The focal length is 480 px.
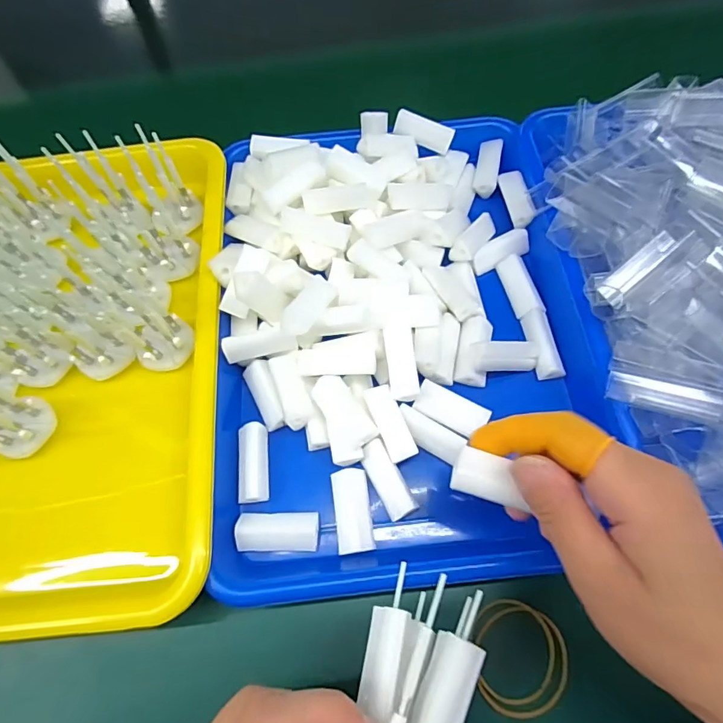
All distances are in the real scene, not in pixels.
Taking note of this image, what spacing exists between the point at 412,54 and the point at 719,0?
1.05 metres

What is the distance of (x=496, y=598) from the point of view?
0.881 ft

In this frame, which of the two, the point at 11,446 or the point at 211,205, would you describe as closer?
the point at 11,446

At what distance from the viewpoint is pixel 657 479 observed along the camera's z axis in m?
0.18

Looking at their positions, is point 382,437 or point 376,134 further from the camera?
point 376,134

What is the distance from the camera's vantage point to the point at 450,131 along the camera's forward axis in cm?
37.6

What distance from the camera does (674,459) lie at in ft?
0.86

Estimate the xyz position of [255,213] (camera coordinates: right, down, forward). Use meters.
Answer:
(-0.077, -0.107, 0.347)

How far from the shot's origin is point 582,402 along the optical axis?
0.30 metres

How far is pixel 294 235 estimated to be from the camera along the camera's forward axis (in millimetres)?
329

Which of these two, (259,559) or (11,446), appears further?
(11,446)

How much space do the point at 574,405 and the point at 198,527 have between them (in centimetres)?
23.5

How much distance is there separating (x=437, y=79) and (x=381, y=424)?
2138 mm

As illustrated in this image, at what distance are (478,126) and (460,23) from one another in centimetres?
195.5

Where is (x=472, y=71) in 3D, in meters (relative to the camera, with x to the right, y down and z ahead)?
(0.456, -1.187, 1.954)

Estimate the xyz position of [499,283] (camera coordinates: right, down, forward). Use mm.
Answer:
(100, -57, 346)

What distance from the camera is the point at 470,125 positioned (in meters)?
0.38

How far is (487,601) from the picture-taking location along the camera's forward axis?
26.8cm

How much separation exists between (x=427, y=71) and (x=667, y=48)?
2.852 feet

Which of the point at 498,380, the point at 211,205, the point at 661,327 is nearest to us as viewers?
the point at 661,327

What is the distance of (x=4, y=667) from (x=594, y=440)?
13.07 inches

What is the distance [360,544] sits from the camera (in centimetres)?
26.4

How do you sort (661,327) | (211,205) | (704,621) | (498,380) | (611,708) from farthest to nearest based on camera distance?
(211,205)
(498,380)
(661,327)
(611,708)
(704,621)
